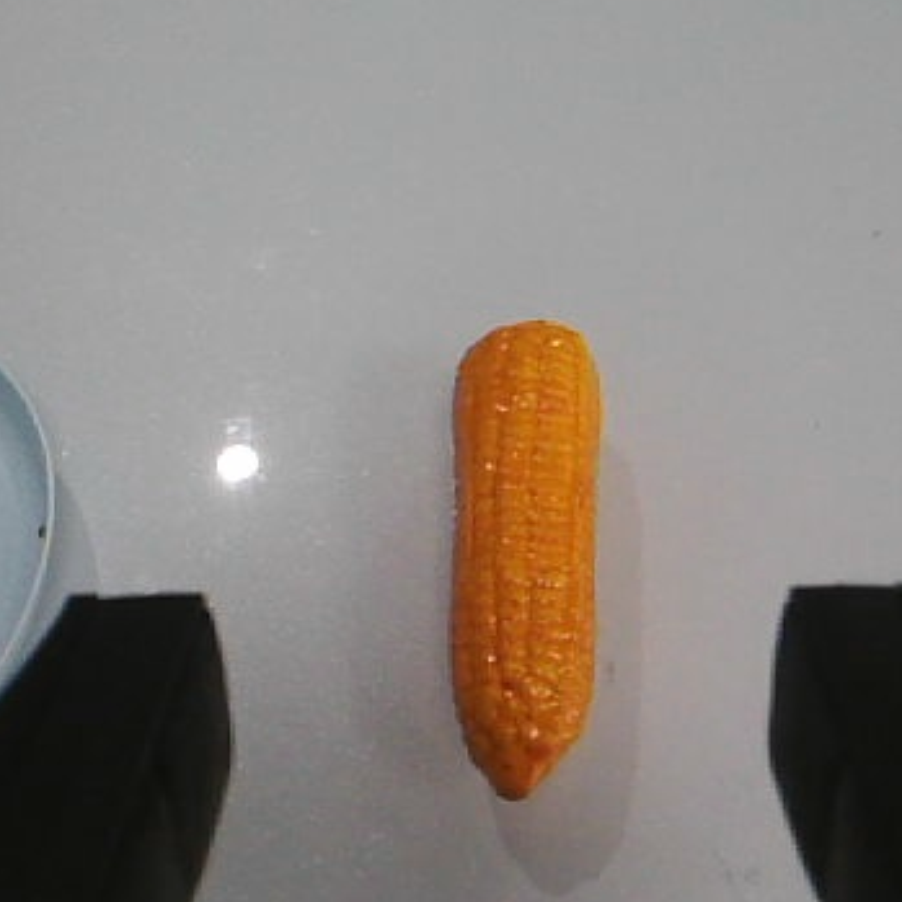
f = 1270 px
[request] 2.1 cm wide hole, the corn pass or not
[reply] No.
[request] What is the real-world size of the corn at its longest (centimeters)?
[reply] 13.3 cm.
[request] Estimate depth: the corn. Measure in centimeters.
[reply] 35.9 cm.
